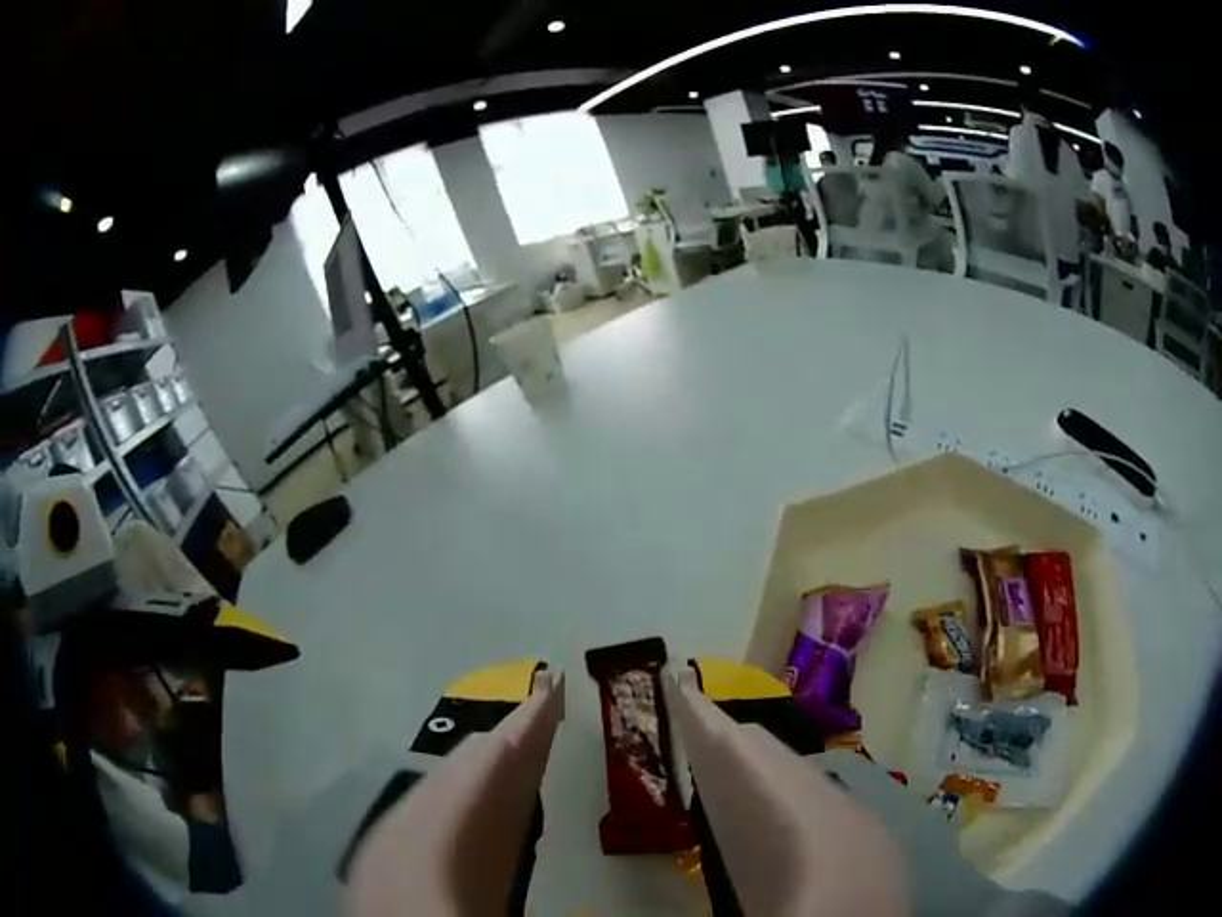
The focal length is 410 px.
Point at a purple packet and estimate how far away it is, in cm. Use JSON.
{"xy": [842, 612], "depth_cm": 13.8}
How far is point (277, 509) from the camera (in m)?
2.696
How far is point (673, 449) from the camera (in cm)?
30.5
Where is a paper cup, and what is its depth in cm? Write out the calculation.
Pixel: (524, 344)
Edge pixels: (513, 371), (556, 350)
Span in pixels = √((556 − 513)² + (371 − 350)²) = 48 px
Physical span ≈ 5.4 cm
Depth = focal length × physical span / span in pixels = 410 × 5.4 / 48 = 46.1 cm
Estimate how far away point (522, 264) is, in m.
4.249
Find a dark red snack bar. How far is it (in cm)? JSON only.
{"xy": [646, 820], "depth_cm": 10.8}
